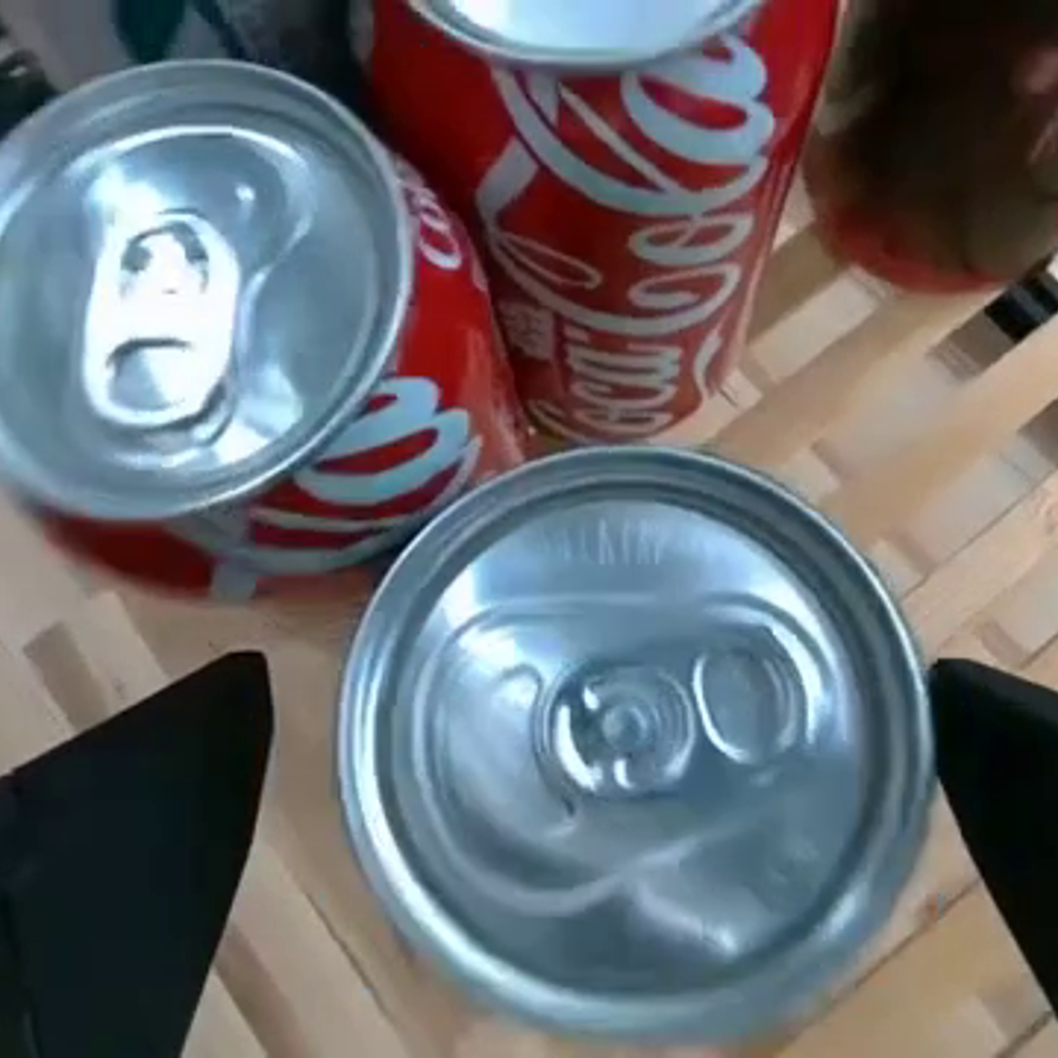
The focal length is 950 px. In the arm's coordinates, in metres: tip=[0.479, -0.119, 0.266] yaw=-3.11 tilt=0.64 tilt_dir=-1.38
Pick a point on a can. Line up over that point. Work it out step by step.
Can: pixel (636, 733)
Spot straight below the gripper: (625, 689)
Gap right in the picture ≈ 0.001 m
Gap up in the picture ≈ -0.006 m
Picture right, in the arm's axes = (cos(yaw), sin(yaw)) = (cos(-3.11), sin(-3.11)) = (-1.000, -0.032)
Picture up, in the arm's axes = (-sin(yaw), cos(yaw)) = (0.032, -1.000)
Move = gap right · picture right + gap up · picture up = 0.001 · (-1.000, -0.032) + (-0.006) · (0.032, -1.000) = (-0.001, 0.006) m
Goal = tip + move = (0.479, -0.119) + (-0.001, 0.006) = (0.478, -0.113) m
Distance to move = √((-0.001)² + 0.006²) = 0.006 m
Lined up before the move (within 0.02 m)? 0.006 < 0.02, so yes
